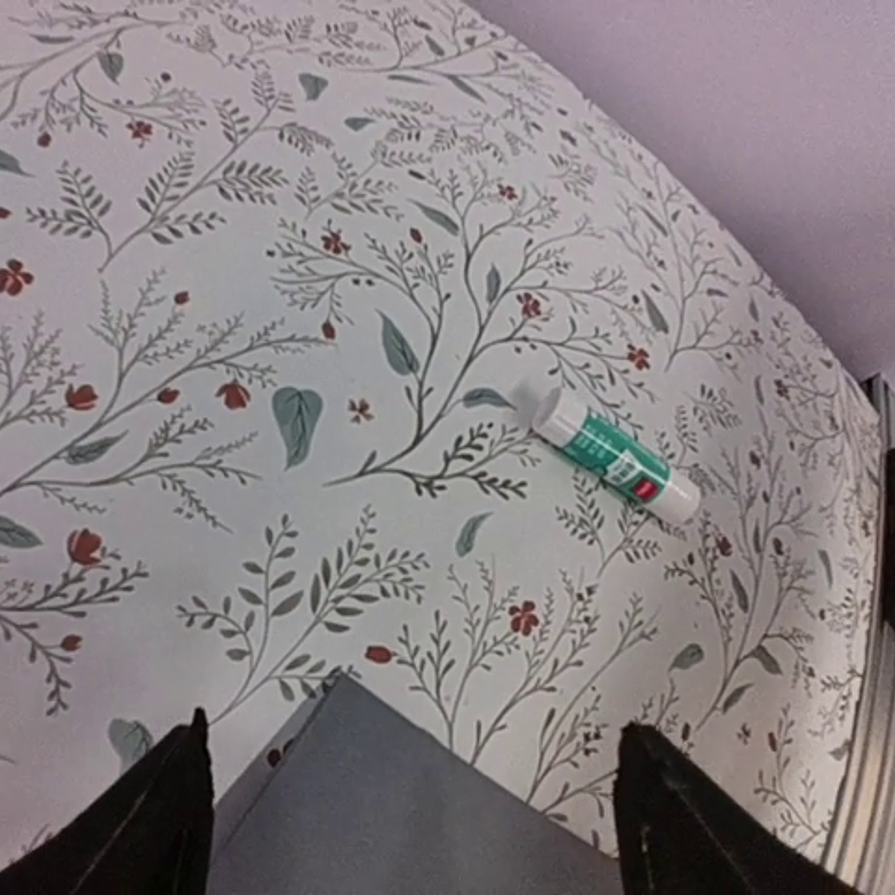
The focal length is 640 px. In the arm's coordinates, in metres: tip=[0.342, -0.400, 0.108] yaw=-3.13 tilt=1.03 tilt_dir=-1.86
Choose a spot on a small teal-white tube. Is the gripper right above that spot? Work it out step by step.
Small teal-white tube: pixel (580, 433)
Where the gripper would land: (268, 758)
Offset right in the image ≈ 0.119 m
Offset up in the image ≈ 0.133 m
Image right, in the arm's axes = (cos(yaw), sin(yaw)) = (cos(-3.13), sin(-3.13)) = (-1.000, -0.012)
Image up, in the arm's axes = (-sin(yaw), cos(yaw)) = (0.012, -1.000)
Move = offset right × image right + offset up × image up = 0.119 × (-1.000, -0.012) + 0.133 × (0.012, -1.000) = (-0.117, -0.134) m
Goal = tip + move = (0.342, -0.400) + (-0.117, -0.134) = (0.225, -0.534) m
Distance to move = √((-0.117)² + (-0.134)²) = 0.178 m
Lined up (within 0.02 m)? 0.178 ≥ 0.02, so no
